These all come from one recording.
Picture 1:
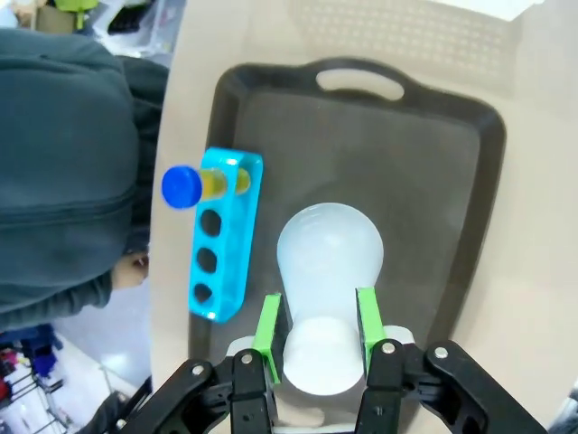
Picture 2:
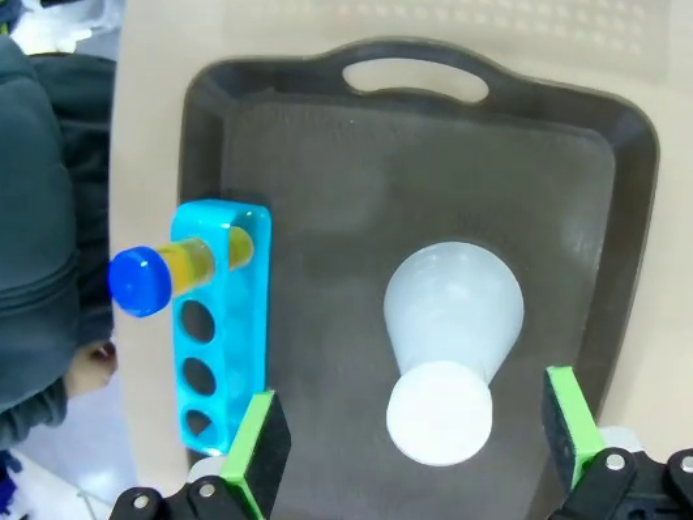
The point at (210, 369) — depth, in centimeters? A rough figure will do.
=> 30
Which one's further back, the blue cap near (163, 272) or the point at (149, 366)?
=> point at (149, 366)
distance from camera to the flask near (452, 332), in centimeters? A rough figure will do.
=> 19
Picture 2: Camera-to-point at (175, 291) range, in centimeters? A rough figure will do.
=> 23
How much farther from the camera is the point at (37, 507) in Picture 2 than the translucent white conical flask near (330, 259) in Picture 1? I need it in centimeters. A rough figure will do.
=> 193
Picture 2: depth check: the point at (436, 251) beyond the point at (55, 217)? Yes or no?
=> No
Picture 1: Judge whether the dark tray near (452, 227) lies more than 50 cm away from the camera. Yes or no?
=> No
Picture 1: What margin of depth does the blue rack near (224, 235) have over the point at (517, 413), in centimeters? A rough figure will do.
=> 24
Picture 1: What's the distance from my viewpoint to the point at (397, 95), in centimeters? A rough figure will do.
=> 29
